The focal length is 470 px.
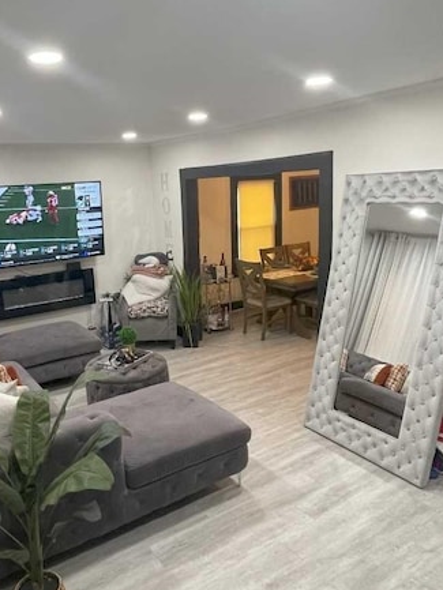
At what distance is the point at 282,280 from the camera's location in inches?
221

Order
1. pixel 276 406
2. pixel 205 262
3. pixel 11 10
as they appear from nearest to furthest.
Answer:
pixel 11 10 → pixel 276 406 → pixel 205 262

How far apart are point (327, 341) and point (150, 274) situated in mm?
2496

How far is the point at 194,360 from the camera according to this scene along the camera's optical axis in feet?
16.5

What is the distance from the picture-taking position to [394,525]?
2696 millimetres

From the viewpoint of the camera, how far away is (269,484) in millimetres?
2990

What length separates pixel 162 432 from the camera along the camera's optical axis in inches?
107

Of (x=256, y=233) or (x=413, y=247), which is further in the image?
(x=256, y=233)

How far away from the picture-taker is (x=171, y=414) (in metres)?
2.92

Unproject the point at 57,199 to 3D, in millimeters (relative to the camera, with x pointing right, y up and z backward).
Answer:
(-1894, 1093, -5095)

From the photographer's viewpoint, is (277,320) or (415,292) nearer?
(415,292)

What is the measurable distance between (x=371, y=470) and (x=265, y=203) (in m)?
4.32

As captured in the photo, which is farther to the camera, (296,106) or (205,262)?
(205,262)

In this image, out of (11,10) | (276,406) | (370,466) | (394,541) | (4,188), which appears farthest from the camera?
(4,188)

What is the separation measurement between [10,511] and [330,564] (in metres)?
1.55

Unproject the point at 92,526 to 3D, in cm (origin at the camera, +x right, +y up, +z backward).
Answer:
(-68, -119, -233)

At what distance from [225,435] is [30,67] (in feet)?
7.15

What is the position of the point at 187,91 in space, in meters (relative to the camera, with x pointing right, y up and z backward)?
(-0.23, 1.22, -2.78)

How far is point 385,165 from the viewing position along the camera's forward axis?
350 centimetres

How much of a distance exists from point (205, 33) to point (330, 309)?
7.75 ft

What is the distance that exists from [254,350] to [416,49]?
3575 mm

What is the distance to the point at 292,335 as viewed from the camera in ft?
19.0

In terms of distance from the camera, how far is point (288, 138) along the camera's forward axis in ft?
13.9
